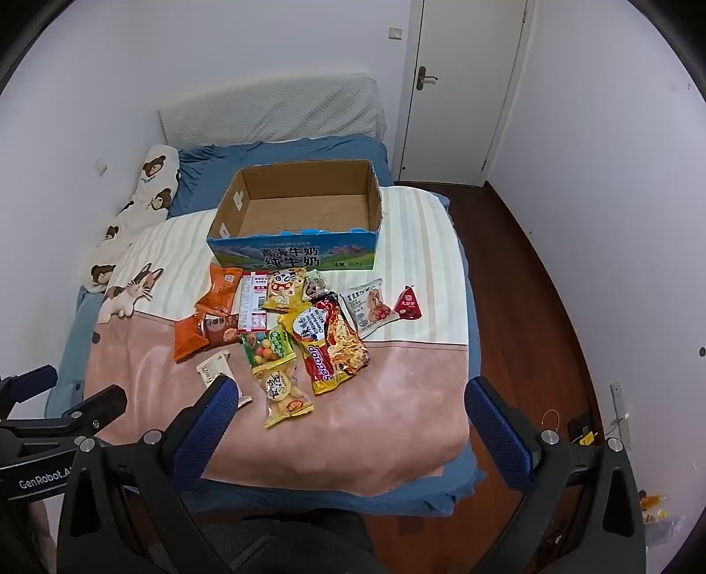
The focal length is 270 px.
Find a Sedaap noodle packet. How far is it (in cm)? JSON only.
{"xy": [333, 348], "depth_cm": 48.4}
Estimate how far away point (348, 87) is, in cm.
129.5
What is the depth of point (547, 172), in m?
1.299
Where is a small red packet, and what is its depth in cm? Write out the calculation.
Pixel: (406, 304)
Edge pixels: (401, 293), (411, 320)
Apparent size = √((411 − 401)² + (320 − 293)²) = 29 px
Actual size ≈ 5.7 cm
Distance = focal length × actual size / apparent size = 270 × 5.7 / 29 = 53.1 cm
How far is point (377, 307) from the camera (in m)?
0.525
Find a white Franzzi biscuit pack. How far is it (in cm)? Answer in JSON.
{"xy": [214, 366], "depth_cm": 46.8}
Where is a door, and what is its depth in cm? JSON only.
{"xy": [463, 88], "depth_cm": 133.3}
